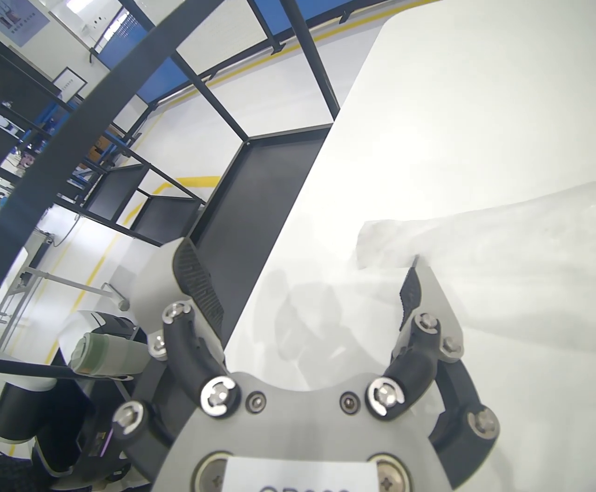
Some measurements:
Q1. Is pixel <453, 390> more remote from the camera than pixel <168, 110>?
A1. no

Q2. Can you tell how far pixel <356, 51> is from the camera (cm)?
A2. 149 cm from the camera.

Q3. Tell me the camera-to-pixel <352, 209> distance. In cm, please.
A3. The camera is 18 cm from pixel <352, 209>.

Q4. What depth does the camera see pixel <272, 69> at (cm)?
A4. Looks like 197 cm.

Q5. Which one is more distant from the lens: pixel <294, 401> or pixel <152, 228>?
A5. Pixel <152, 228>.

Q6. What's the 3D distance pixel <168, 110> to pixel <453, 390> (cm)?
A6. Looks like 393 cm.

